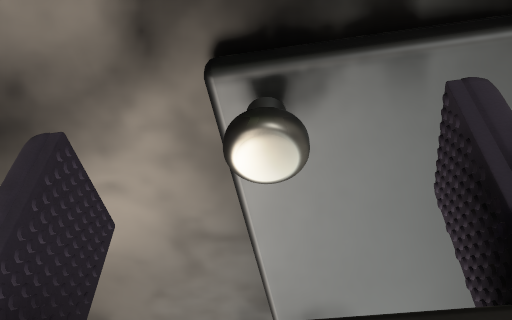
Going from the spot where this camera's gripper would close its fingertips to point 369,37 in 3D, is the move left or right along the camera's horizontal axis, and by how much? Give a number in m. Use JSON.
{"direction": "right", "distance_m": 0.034}

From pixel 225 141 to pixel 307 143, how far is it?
2.4cm

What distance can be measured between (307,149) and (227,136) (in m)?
0.024

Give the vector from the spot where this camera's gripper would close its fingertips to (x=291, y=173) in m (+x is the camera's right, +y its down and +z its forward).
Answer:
(0.010, 0.003, 0.015)

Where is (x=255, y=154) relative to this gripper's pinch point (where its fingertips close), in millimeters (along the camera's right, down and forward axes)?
(-1, -2, 10)

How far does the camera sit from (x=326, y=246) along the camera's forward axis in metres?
0.205

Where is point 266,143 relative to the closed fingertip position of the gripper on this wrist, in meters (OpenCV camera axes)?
(0.003, -0.005, 0.007)

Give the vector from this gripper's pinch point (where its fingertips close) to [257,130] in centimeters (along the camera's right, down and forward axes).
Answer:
(0.0, -0.9, 0.4)

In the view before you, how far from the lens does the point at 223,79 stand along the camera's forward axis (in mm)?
150

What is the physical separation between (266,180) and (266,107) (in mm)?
23

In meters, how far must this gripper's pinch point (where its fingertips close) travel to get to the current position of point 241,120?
0.014

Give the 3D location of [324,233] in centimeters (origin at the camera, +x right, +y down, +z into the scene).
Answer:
(2.8, 3.0, 19.9)

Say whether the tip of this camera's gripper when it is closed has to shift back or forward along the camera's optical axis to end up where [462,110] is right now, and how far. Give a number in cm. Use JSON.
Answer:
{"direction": "back", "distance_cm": 2.8}

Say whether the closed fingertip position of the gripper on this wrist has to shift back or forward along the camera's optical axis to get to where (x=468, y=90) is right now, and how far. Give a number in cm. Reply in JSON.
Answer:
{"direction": "back", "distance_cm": 2.4}

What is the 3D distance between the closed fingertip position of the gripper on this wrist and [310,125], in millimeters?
37

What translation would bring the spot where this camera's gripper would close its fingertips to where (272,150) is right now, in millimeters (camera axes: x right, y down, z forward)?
(4, -3, 8)

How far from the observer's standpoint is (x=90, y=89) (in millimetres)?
168

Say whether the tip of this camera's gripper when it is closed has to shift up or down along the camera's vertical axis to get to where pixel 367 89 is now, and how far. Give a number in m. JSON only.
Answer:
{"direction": "up", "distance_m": 0.023}

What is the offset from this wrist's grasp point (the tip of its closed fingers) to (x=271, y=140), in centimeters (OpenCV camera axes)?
(0.4, -0.6, 0.6)

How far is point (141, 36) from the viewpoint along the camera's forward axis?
15.4 centimetres
